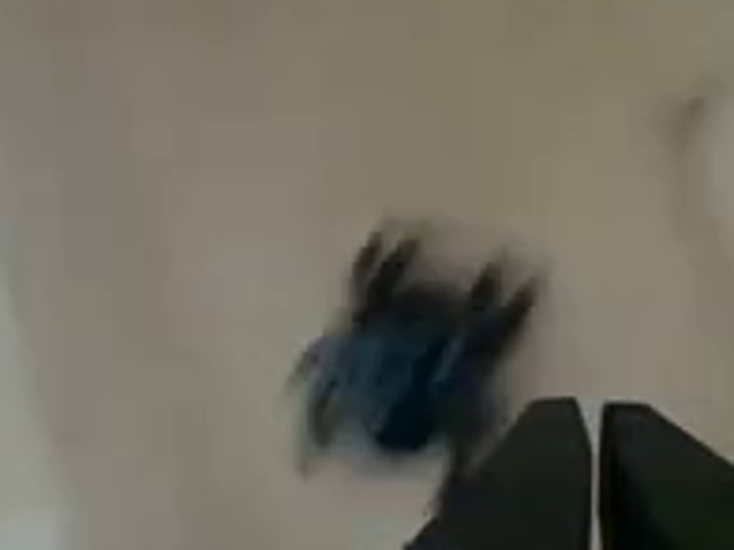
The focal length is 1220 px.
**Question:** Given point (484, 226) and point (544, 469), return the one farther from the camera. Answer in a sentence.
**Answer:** Of point (484, 226) and point (544, 469), the camera is farther from point (484, 226).

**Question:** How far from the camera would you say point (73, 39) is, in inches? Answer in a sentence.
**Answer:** Seen from the camera, point (73, 39) lies at a depth of 6.7 inches.

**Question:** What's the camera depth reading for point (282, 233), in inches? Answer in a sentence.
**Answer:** Point (282, 233) has a depth from the camera of 6.0 inches.

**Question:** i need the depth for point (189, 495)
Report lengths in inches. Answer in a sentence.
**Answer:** The z-distance from the camera to point (189, 495) is 5.9 inches.

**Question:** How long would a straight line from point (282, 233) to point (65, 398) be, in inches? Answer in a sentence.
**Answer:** The estimated distance from point (65, 398) to point (282, 233) is 1.4 inches.

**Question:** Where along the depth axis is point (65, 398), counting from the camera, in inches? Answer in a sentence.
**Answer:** Along the camera's viewing axis, point (65, 398) is 6.3 inches out.

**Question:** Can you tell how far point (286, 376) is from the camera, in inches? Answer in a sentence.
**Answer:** The estimated depth of point (286, 376) from the camera is 5.9 inches.

